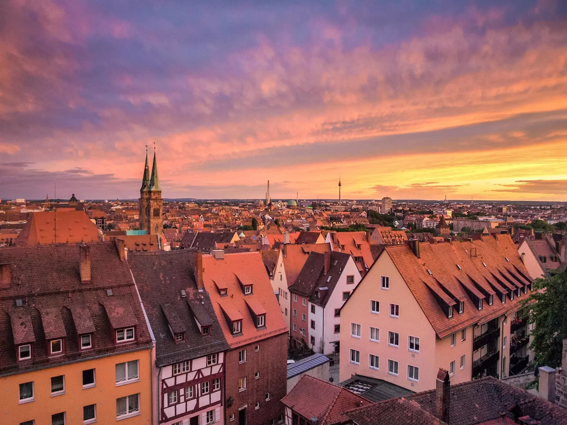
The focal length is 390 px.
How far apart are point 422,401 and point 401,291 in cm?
1132

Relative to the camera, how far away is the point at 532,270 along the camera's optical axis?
4444cm

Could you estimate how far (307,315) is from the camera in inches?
1721

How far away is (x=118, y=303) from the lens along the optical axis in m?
23.8

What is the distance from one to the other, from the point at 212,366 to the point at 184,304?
461 cm

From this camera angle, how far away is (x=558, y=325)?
76.9ft

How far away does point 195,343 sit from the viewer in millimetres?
25266

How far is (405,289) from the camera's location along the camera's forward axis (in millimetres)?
26828

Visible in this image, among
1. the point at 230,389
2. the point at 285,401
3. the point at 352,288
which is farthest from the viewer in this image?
the point at 352,288

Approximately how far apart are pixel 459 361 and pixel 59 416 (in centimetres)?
2537

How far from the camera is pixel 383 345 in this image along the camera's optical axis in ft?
91.8

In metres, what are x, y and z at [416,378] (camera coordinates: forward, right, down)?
(25.95, 8.94, 11.13)

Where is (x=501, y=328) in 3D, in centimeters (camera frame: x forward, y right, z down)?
(3234, 1826, 975)

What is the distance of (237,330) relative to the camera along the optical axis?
27.7 metres

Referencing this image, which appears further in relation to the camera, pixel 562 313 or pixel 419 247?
pixel 419 247

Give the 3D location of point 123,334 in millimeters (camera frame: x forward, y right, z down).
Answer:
(22688, -9397, 7191)

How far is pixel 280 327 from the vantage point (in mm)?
30359

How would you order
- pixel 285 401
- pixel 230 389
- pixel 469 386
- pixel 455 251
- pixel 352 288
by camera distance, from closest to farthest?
pixel 469 386, pixel 285 401, pixel 230 389, pixel 455 251, pixel 352 288

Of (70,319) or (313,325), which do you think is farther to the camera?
(313,325)

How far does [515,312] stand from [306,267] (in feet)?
71.4

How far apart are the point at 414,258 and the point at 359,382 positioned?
9.92 meters

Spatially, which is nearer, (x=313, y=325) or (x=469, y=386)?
(x=469, y=386)

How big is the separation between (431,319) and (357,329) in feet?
20.4
